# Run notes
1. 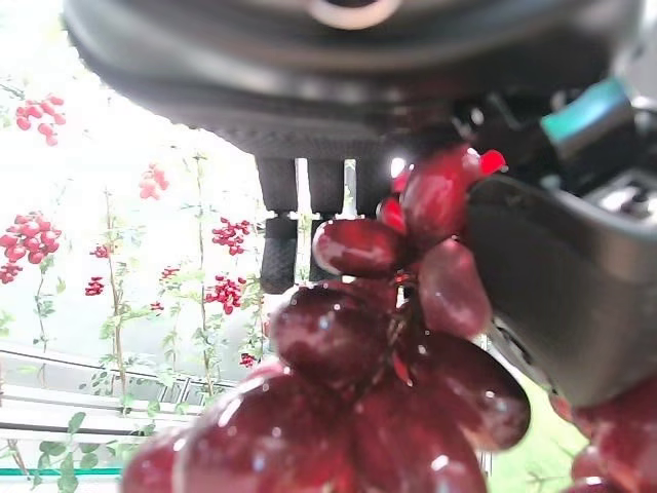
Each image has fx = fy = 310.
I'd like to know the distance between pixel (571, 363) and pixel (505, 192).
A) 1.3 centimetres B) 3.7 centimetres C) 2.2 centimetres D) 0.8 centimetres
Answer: B) 3.7 centimetres
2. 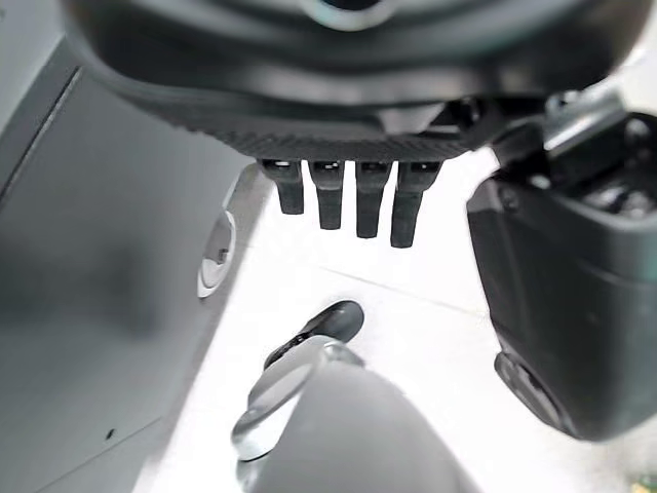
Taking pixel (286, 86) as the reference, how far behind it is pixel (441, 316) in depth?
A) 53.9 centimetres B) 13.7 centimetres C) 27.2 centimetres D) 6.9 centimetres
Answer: A) 53.9 centimetres
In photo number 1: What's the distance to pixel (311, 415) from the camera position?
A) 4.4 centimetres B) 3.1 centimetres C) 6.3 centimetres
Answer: C) 6.3 centimetres
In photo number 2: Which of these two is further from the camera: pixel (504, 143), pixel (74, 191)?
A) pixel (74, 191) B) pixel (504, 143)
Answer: A) pixel (74, 191)
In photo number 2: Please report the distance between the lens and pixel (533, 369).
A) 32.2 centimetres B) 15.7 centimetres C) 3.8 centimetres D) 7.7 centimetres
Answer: D) 7.7 centimetres
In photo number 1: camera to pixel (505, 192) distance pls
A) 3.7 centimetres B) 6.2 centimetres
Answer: B) 6.2 centimetres
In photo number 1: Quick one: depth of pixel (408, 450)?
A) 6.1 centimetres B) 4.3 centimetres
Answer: A) 6.1 centimetres
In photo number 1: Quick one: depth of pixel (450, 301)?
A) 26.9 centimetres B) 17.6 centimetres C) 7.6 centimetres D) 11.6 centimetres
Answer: C) 7.6 centimetres
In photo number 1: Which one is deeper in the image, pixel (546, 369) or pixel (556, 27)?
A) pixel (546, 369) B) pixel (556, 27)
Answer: A) pixel (546, 369)
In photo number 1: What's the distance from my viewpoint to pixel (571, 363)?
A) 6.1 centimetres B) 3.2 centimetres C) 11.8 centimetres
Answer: A) 6.1 centimetres
